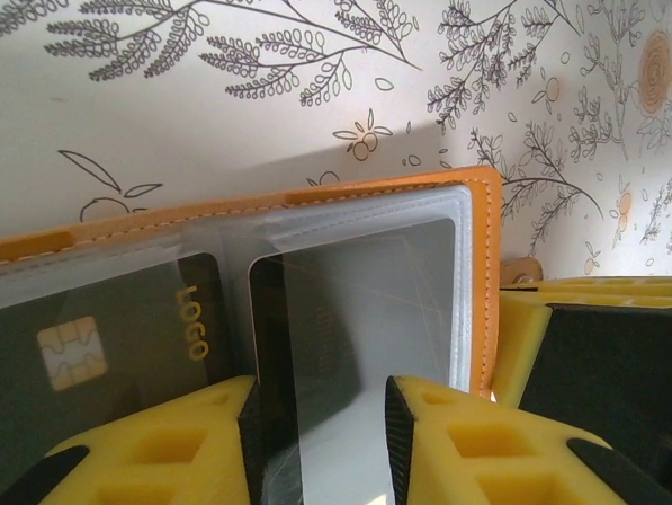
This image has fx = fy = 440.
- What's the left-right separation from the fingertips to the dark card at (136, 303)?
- 1.3 inches to the left.
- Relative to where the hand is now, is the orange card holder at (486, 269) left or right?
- Right.
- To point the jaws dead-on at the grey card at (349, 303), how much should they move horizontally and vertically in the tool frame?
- 0.2 inches to the right; 0.6 inches up.
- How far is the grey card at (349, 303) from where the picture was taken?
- 3.8 inches.
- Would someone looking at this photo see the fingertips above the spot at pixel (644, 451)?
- Yes.
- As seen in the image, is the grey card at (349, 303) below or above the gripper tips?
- Above.
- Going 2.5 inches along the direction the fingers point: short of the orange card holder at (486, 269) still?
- No.
